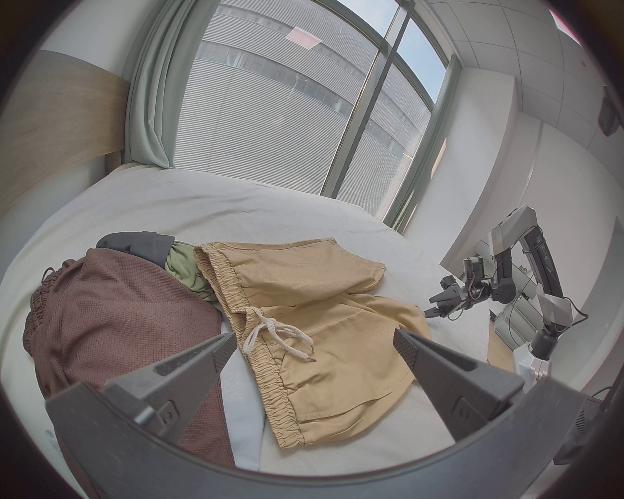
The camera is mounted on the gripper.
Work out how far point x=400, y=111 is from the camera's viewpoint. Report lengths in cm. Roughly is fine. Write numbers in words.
One hundred thirty-five centimetres
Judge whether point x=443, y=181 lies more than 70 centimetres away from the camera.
Yes
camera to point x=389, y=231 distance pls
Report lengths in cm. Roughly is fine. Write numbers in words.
One hundred twenty-four centimetres
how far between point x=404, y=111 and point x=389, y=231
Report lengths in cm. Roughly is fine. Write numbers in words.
One hundred forty-two centimetres
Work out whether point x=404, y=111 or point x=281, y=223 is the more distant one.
Point x=404, y=111
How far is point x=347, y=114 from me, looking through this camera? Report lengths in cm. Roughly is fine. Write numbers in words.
One hundred twenty-four centimetres
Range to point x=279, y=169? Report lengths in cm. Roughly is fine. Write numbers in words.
One hundred twenty-seven centimetres
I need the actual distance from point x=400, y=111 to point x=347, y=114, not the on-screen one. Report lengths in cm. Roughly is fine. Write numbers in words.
Sixty-eight centimetres
